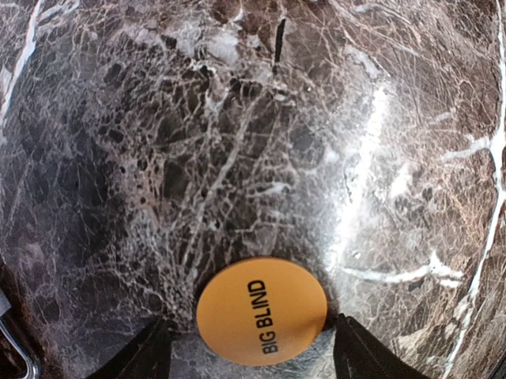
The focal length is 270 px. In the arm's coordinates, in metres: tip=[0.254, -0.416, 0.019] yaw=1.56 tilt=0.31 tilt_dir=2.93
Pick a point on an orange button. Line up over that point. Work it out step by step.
Orange button: pixel (262, 308)
Going straight down, the gripper lands at: (252, 334)
Error right in the picture: about 0.004 m
Error up in the picture: about 0.012 m
Picture right, in the arm's axes = (cos(yaw), sin(yaw)) = (cos(1.56), sin(1.56)) = (0.011, 1.000)
Picture up, in the arm's axes = (-sin(yaw), cos(yaw)) = (-1.000, 0.011)
Move = error right * picture right + error up * picture up = 0.004 * (0.011, 1.000) + 0.012 * (-1.000, 0.011) = (-0.012, 0.004) m
New position = tip + move = (0.254, -0.416) + (-0.012, 0.004) = (0.242, -0.412) m
Length of the move = sqrt((-0.012)^2 + 0.004^2) = 0.013 m
Already lined up (within 0.02 m)? 0.013 < 0.02, so yes
